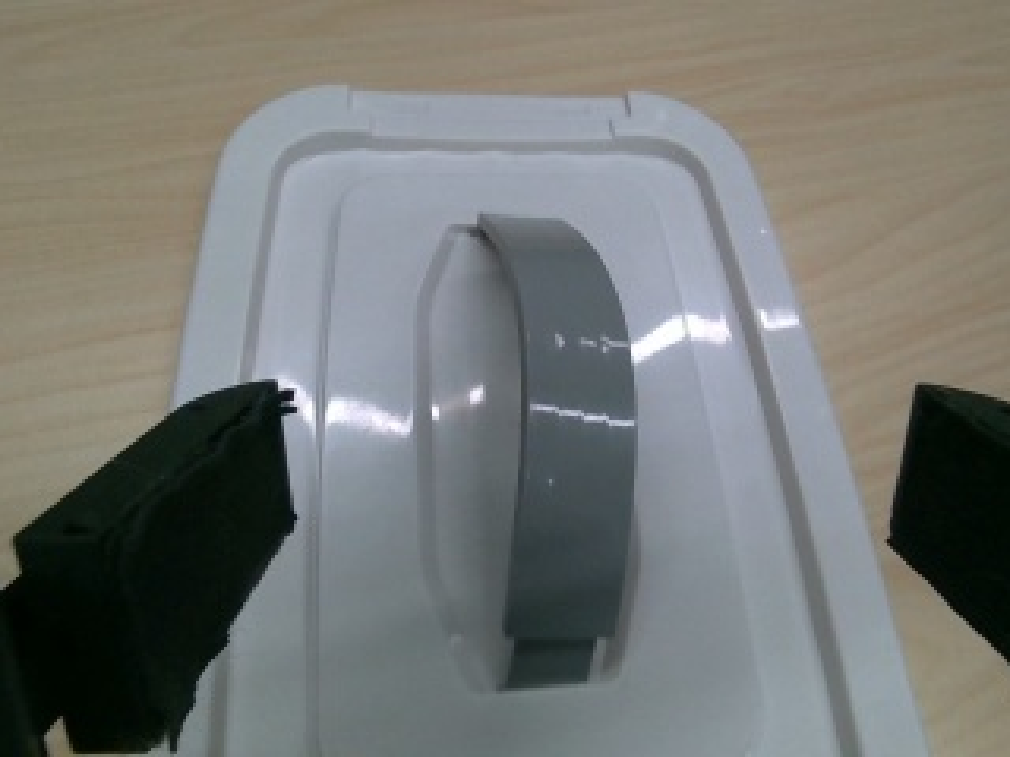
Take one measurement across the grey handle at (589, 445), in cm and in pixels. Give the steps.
True size ≈ 2.5 cm
Edge pixels: (520, 450), (637, 443)
Size in pixels = √((637 - 520)² + (450 - 443)²) = 117 px
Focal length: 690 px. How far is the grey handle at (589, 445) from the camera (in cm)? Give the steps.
Distance = focal length · true size / size in pixels = 690 · 2.5 / 117 = 14.7 cm
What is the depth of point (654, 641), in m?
0.163
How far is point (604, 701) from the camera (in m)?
0.147
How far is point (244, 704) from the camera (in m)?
0.143
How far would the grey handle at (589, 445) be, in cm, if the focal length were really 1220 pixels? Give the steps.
Distance = focal length · true size / size in pixels = 1220 · 2.5 / 117 = 26.1 cm
